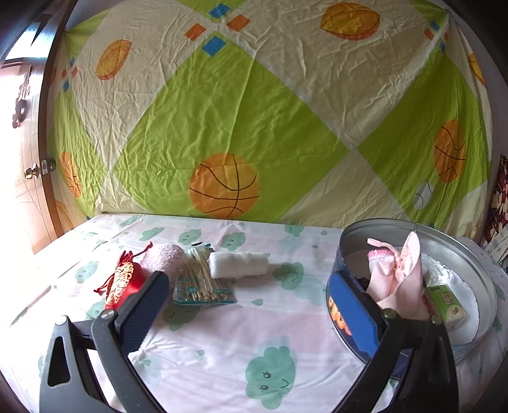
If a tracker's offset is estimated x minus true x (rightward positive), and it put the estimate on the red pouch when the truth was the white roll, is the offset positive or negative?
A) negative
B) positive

A

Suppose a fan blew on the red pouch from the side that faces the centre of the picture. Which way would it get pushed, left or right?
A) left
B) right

A

